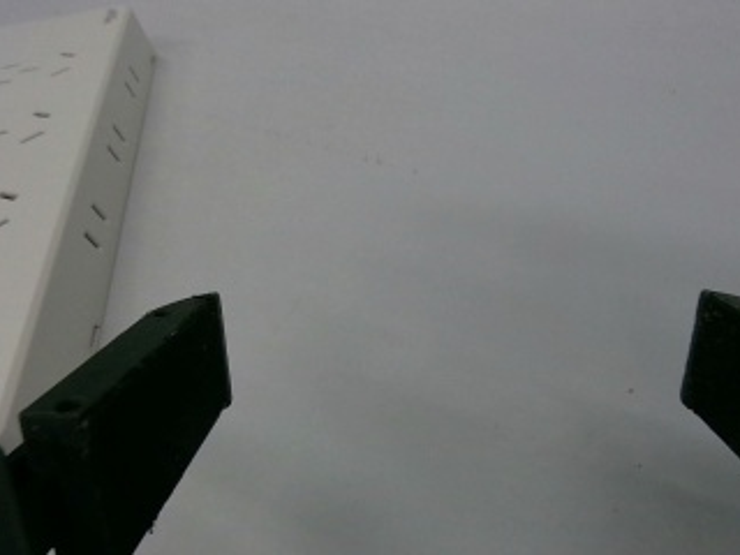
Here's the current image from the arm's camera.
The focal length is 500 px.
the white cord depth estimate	Not found
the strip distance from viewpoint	162 millimetres
